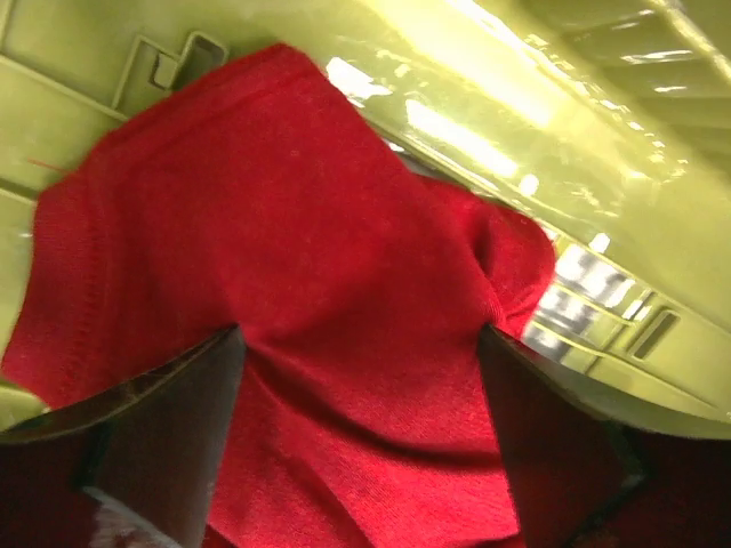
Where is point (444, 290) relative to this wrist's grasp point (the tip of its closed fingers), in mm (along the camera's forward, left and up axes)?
(-3, -28, 16)

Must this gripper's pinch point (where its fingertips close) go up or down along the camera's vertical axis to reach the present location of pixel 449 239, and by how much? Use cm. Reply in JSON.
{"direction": "up", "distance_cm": 3.2}

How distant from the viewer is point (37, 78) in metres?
0.12

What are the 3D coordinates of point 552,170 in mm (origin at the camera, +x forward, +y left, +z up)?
(166, -70, 39)

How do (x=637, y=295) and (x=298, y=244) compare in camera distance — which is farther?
(x=637, y=295)

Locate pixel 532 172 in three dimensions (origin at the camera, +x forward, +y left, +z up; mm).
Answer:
(165, -63, 38)

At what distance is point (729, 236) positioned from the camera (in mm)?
196

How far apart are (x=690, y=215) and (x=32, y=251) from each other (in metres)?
0.25

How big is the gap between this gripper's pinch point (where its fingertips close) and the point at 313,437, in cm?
4.0

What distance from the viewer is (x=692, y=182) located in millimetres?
180

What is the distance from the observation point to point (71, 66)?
0.12 m

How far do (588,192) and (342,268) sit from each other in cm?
10.4

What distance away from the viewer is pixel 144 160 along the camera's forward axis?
0.13m

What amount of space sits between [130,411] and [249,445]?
3.27 inches

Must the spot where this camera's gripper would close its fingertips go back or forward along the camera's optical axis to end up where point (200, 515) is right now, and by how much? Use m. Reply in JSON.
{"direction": "back", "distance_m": 0.045}

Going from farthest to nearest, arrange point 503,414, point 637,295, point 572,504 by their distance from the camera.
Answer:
point 637,295 → point 503,414 → point 572,504

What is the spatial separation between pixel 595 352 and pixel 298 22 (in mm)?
187

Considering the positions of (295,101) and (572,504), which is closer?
(572,504)

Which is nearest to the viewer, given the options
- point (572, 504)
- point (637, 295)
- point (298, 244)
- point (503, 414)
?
point (572, 504)

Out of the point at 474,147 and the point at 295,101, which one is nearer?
the point at 295,101

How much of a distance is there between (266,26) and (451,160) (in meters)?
0.07

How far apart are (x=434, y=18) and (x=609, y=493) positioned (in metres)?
0.13

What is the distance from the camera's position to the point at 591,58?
14.5cm

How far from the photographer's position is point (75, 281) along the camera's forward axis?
13.7cm

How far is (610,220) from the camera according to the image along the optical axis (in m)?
0.18

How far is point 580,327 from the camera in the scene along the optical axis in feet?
0.66

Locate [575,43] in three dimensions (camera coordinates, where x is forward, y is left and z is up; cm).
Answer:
(14.2, -6.8, 7.5)
